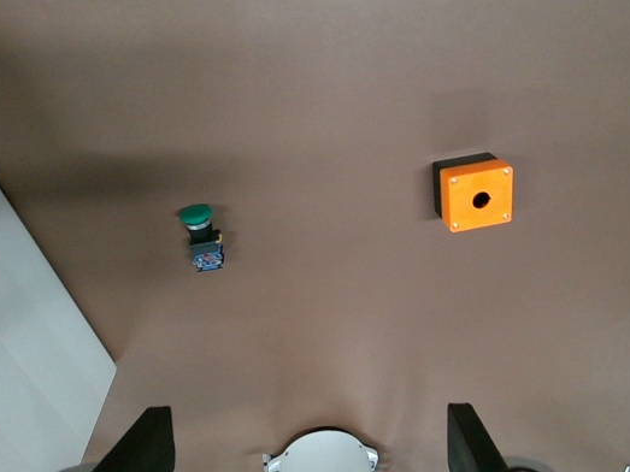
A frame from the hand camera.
> In this photo, does pixel <145, 12> lie less than 35 cm from the point the shot was taken from? Answer in JSON.
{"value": false}
> Is pixel <599, 316> or is pixel <89, 394> the farther one from the camera? Answer in JSON.
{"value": "pixel <599, 316>"}
> Depth reading at pixel <131, 77> (centimeters)? Answer in JSON.
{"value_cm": 51.3}
> camera to pixel <242, 76> distance pls
(in centimeters) Answer in JSON.
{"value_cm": 52.1}
